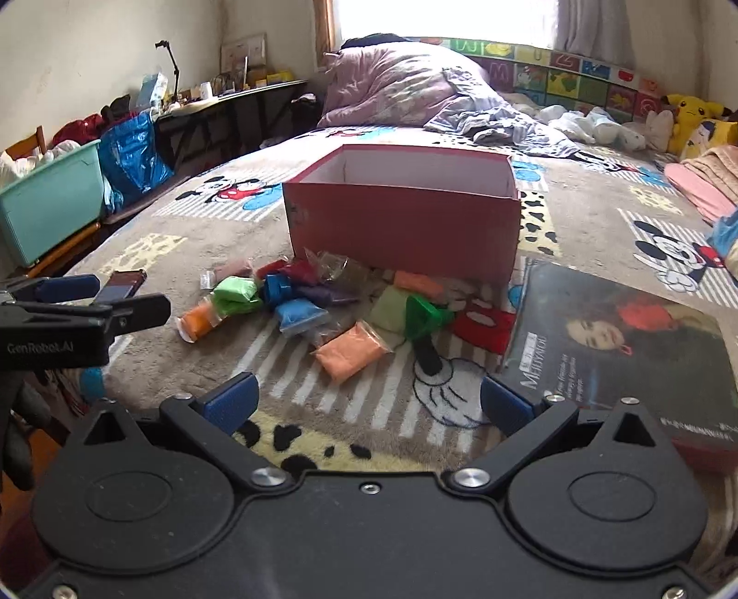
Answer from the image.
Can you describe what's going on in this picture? A black gripper faces a bed with a cartoon-patterned cover, where small colorful packets lie in front of an open reddish box, with a cluttered desk and rumpled bedding behind.
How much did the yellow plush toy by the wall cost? The photo gives no way to tell what the plush toy cost.
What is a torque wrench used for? It tightens bolts or nuts to a specific torque so they are neither too loose nor too tight.
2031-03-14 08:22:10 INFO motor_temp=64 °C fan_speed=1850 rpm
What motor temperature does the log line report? 64 °C
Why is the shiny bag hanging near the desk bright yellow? It's actually blue, not yellow.
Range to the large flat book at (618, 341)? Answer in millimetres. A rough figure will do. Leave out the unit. 258
